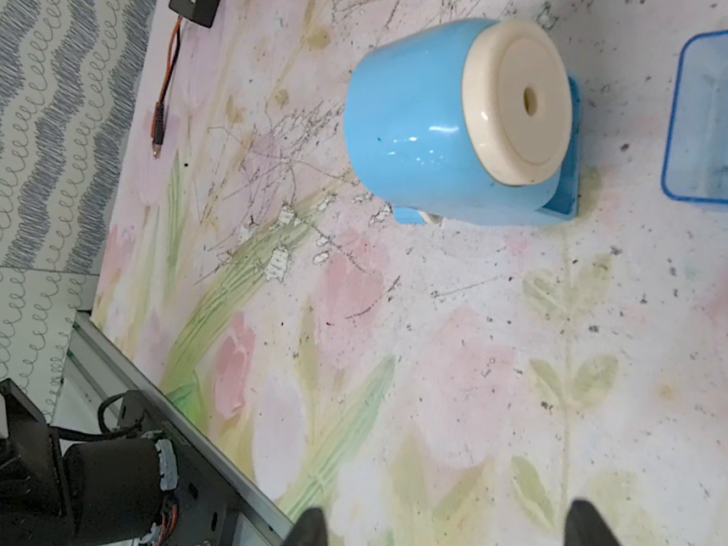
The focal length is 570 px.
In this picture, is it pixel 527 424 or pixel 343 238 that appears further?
pixel 343 238

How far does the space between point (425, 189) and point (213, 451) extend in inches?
11.81

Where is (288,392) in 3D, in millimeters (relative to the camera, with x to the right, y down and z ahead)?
(-43, 66, 363)

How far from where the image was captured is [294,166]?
1.268 feet

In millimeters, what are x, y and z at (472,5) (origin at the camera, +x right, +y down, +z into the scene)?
(55, -127, 273)

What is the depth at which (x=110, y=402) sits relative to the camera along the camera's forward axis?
0.515 metres

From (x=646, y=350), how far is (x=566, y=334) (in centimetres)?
3.2

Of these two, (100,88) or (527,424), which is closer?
(527,424)

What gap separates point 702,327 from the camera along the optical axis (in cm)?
17.9

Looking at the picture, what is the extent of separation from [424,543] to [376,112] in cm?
18.3

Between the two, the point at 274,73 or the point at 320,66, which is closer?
the point at 320,66

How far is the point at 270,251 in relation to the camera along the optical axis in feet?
1.298

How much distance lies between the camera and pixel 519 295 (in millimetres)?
238

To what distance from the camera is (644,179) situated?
0.198 metres

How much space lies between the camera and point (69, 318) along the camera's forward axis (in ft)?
2.294

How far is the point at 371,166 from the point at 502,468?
129 millimetres

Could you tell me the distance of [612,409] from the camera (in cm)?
20.3

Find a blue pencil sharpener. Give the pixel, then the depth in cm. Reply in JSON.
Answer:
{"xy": [443, 121], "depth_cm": 16.8}
